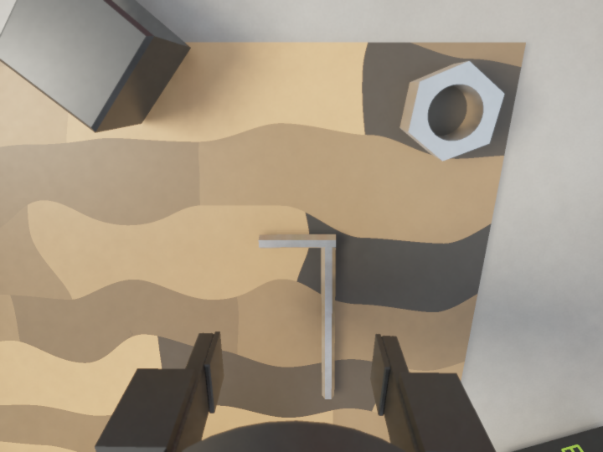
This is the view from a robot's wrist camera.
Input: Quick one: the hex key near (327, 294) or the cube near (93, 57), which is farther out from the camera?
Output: the hex key
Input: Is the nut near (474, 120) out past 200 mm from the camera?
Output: nope
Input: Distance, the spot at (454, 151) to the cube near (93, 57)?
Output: 106 mm
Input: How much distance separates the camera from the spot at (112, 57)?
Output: 96 mm
